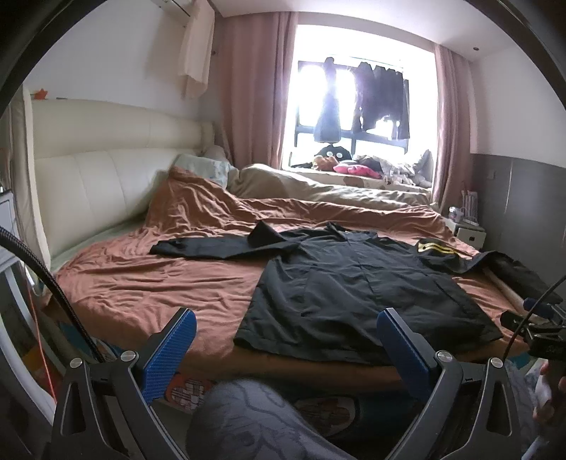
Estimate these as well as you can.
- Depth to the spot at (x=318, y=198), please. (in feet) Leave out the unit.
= 4.4
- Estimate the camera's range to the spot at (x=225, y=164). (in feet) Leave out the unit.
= 4.5
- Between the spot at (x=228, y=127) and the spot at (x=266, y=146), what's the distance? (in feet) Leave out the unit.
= 1.3
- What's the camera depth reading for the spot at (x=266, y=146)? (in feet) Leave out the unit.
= 5.6
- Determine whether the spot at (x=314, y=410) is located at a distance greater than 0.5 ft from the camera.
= yes
